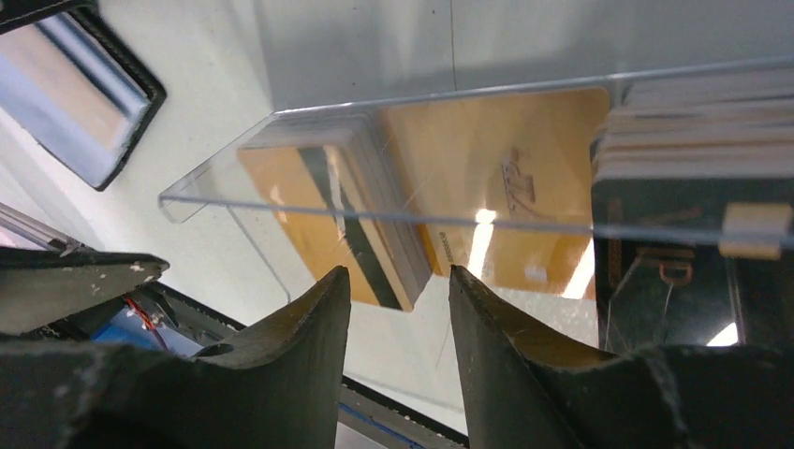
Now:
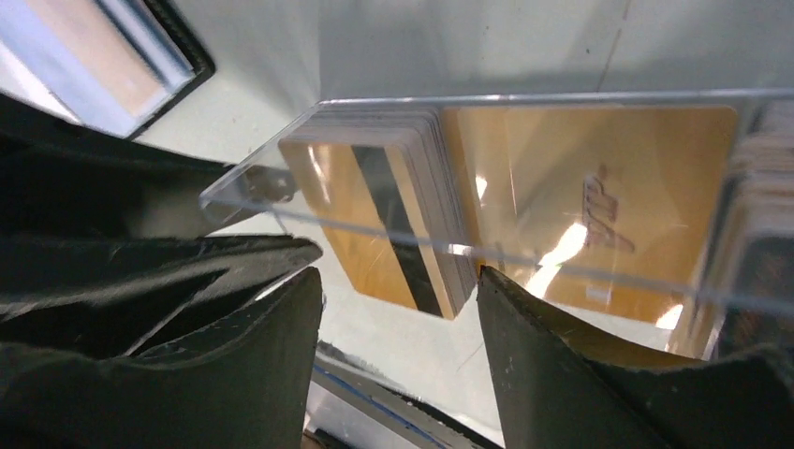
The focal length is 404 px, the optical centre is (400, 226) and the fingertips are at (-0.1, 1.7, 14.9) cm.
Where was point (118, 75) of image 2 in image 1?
[88, 113]
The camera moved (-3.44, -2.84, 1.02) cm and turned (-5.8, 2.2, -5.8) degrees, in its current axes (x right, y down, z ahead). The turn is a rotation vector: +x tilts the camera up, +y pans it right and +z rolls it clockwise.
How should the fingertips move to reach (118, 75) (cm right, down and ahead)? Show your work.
In image 1: (88, 113)
Lens distortion: small
Corrected for the turn = (88, 113) rotated by (5.8, -2.2, 5.8) degrees = (66, 29)
Parallax in x = 66 - 118 = -52 px
Pixels from centre = 66 - 400 = -334 px
Depth = (focal length · move right - pixels from centre · move ahead) / parallax = (404 · (-3.44) - (-334) · 1.02) / (-52) = (-1389.76 - (-340.68)) / (-52) = -1049.08 / (-52) = 20.2 cm
Right of the camera ≈ -14.3 cm
Down from the camera ≈ -7.7 cm
Offset = (right, down, depth) - fingertips = (-14.3, -7.7, 20.2) - (-0.1, 1.7, 14.9) = (-14.2, -9.4, 5.3) cm
Is that point where the fingertips would close? no
